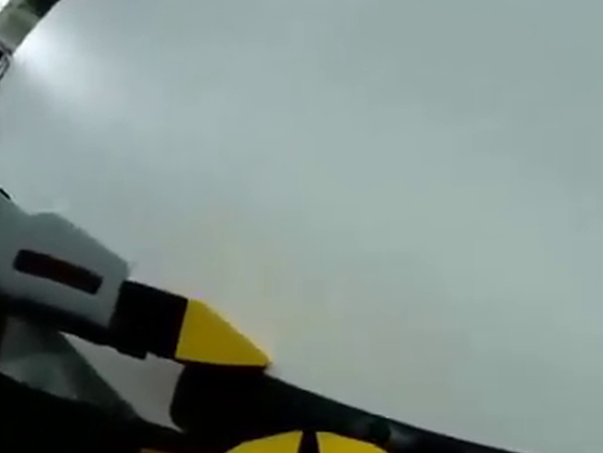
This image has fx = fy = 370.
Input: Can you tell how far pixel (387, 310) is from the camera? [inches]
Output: Maybe 5.5 in.
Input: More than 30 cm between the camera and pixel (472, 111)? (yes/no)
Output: No.
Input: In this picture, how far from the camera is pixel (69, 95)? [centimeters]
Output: The camera is 29.8 cm from pixel (69, 95).
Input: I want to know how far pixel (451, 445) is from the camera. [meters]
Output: Somewhere near 0.099 m.
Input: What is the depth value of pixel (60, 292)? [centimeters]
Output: Estimated at 8.2 cm.
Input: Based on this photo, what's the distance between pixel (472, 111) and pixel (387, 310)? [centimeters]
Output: Just about 10.6 cm.
